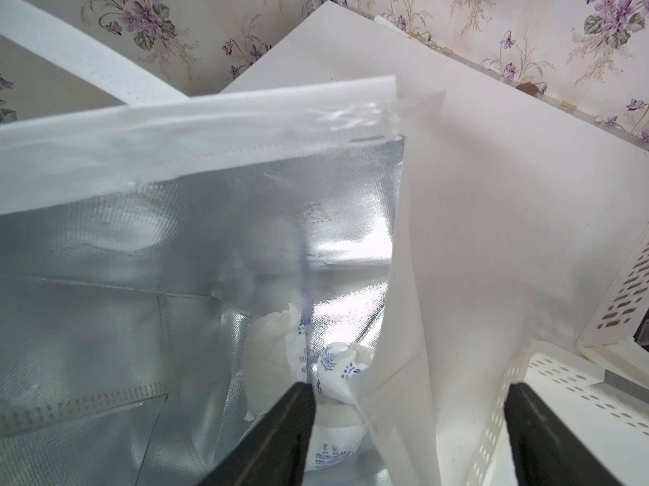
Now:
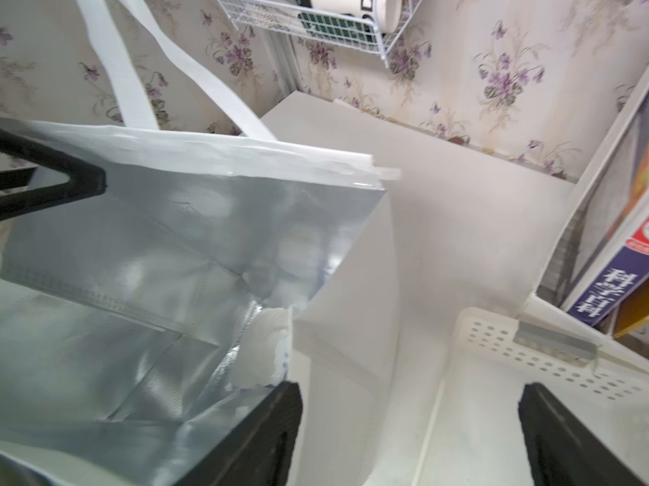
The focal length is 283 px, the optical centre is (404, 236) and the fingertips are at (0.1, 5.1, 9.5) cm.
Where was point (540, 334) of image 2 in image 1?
[634, 394]
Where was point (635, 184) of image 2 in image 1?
out of view
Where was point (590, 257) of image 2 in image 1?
out of view
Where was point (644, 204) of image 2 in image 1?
out of view
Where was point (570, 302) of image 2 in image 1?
out of view
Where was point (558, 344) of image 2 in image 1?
out of view
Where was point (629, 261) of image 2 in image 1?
out of view
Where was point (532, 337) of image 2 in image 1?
[622, 395]
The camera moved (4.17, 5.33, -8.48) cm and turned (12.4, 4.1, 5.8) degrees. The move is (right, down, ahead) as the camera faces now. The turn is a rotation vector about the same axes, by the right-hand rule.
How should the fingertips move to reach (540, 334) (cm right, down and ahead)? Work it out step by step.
Match in image 1: (634, 394)
Lens distortion: small
Corrected for the turn = (634, 394) rotated by (-12.4, -4.1, -5.8) degrees = (651, 446)
Disparity in y = 446 - 334 = 112 px
Pixels from centre = 446 - 236 = 210 px
Depth = (focal length · move down - pixels from centre · move ahead) / disparity = (283 · 5.33 - 210 · (-8.48)) / 112 = (1508.39 - (-1780.8)) / 112 = 3289.19 / 112 = 29.4 cm
Right of the camera ≈ 14.1 cm
Down from the camera ≈ 9.5 cm
Offset = (right, down, depth) - fingertips = (14.1, 9.5, 29.4) - (0.1, 5.1, 9.5) = (14.0, 4.4, 19.9) cm
Would closing now pinch that exact spot? no
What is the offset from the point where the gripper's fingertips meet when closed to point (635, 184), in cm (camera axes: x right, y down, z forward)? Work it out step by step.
Match in image 1: out of view, so can't triangulate
Depth ≈ 22.5 cm
Right of the camera ≈ 18.4 cm
Down from the camera ≈ -3.8 cm
Offset = (right, down, depth) - fingertips = (18.4, -3.8, 22.5) - (0.1, 5.1, 9.5) = (18.3, -8.9, 13.0) cm
Would closing now pinch that exact spot? no
